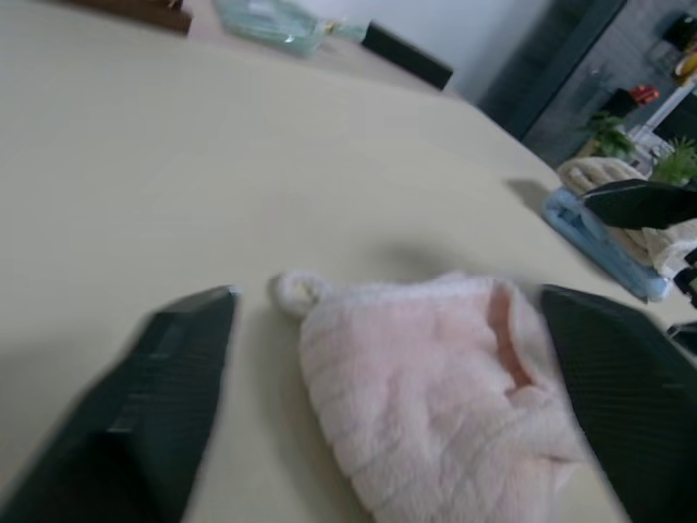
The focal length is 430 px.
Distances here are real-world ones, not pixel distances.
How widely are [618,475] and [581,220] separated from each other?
0.49 meters

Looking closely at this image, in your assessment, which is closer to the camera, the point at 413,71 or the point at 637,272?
the point at 637,272

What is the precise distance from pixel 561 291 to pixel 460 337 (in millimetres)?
107

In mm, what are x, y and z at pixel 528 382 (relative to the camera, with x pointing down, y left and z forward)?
(54, -81, 193)

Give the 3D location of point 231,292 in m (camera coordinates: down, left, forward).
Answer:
(0.007, 0.028, 0.101)

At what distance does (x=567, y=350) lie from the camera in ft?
0.29

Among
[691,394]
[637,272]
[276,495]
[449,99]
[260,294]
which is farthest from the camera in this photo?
[449,99]

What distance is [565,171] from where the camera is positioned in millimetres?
508

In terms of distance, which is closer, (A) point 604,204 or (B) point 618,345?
(B) point 618,345

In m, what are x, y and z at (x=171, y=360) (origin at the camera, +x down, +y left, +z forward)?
(0.015, 0.027, 0.066)

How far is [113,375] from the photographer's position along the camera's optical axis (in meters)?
0.06

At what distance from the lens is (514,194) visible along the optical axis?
0.53 metres

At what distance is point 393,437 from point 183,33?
1.377 ft

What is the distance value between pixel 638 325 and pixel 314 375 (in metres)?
0.11

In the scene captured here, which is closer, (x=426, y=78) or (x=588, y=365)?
(x=588, y=365)

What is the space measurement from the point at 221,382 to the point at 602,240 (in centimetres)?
50.8

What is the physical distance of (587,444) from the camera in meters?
0.08

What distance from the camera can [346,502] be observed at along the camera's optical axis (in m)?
0.14

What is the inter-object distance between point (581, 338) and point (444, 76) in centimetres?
79.9

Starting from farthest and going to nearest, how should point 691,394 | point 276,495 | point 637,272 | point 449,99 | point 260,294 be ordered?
point 449,99 > point 637,272 > point 260,294 > point 276,495 > point 691,394

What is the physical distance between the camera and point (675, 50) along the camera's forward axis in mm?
1154

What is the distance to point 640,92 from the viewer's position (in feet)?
3.54

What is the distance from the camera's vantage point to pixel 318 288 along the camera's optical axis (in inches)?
8.62
